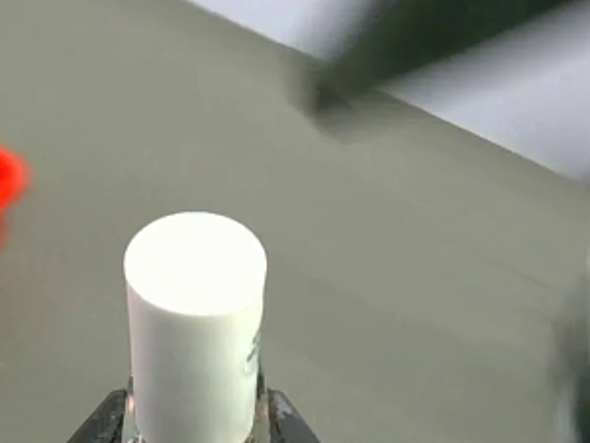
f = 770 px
Operator: Can you tell how far point column 91, row 204 is from the camera? Answer in centimetres. No need to be exact.
Robot: Somewhere near 60 centimeters.
Operator: In this photo, does point column 202, row 69 lie less than 160 centimeters from the point the shot was taken from?
Robot: yep
Operator: Tell me which of point column 469, row 224 and point column 18, row 306 sits nearer to the lens.
Robot: Going with point column 18, row 306.
Operator: Tell me the distance from the viewpoint to point column 30, row 97. Answer in centimetres. No need to be exact.
Robot: Depth: 67 centimeters.
Operator: Estimate the distance between the camera and point column 557, row 210. Answer in centimetres. No need to be exact.
Robot: About 76 centimeters.
Operator: Tell me how far into the scene point column 91, row 210 sits, measured from the camera. Answer in centimetres. No need to be exact.
Robot: 60 centimeters or so.
